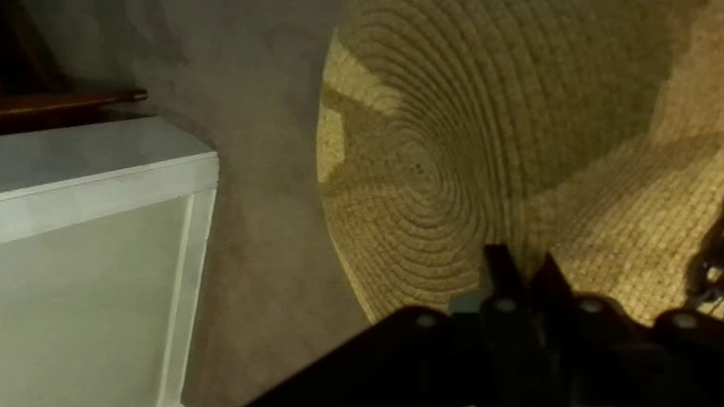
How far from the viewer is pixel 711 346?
0.10m

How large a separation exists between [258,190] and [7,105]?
2.207ft

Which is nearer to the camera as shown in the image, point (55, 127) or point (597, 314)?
point (597, 314)

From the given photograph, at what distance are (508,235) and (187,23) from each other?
165.6 cm

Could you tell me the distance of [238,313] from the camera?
1.86 m

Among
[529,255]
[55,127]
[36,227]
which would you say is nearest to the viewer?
[529,255]

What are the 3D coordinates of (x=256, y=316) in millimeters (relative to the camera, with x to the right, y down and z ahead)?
(-331, 359, 1810)

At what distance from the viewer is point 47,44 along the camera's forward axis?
2.08m

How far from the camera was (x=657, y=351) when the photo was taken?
0.10 meters

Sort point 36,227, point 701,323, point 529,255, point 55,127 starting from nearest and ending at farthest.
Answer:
point 701,323
point 529,255
point 36,227
point 55,127

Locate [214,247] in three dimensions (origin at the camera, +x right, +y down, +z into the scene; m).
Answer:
(-0.470, 0.145, 1.852)

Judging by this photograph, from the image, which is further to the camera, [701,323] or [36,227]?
[36,227]

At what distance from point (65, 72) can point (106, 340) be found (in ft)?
3.13

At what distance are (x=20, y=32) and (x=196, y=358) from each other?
1.32 metres

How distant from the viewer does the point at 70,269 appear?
1503 mm

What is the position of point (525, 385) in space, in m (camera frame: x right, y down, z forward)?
(0.027, 0.030, 0.090)

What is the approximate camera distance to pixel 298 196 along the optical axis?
157.7 cm

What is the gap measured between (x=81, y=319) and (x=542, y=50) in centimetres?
171.3

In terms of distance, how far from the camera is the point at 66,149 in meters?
1.51

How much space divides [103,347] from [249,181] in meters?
0.67

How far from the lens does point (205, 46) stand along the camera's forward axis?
5.354ft

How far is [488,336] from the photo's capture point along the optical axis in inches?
4.31

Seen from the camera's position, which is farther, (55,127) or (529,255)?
(55,127)
